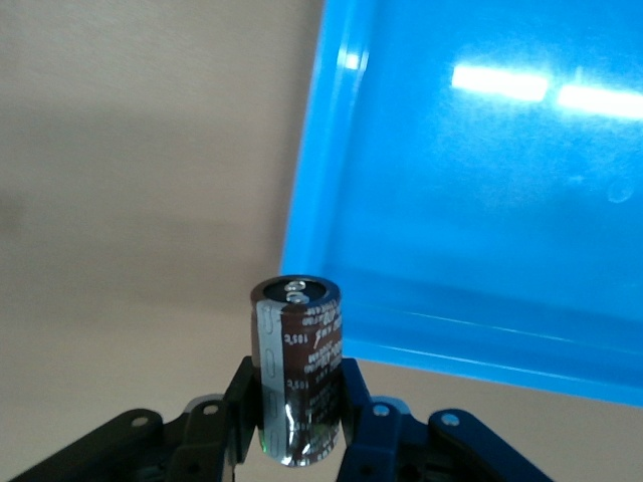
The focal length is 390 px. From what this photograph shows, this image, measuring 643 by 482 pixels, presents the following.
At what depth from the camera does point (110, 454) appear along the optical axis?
9.7 cm

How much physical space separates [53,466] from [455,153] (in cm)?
22.6

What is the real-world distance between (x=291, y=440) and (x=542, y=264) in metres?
0.204

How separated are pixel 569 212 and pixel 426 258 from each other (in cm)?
9.2

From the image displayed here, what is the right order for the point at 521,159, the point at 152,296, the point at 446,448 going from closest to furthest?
the point at 446,448 → the point at 521,159 → the point at 152,296

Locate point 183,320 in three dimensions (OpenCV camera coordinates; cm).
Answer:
(-10.0, 5.4, 27.5)

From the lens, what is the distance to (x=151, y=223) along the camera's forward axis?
0.829 ft

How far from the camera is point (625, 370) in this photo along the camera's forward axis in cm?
25.9

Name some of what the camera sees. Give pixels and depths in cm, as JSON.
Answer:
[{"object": "electrolytic capacitor", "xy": [297, 370], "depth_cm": 12.1}]

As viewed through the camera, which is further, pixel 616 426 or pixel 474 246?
pixel 616 426

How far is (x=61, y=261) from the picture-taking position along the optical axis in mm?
263

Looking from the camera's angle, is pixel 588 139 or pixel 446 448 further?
pixel 588 139

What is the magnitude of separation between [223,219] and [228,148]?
45mm

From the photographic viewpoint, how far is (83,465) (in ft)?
0.304

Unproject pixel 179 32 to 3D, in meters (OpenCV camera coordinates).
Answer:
(-0.081, -0.119, 0.216)

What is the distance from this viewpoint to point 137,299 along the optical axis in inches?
10.66

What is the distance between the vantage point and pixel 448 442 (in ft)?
0.333

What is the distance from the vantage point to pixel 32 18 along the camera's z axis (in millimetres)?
216
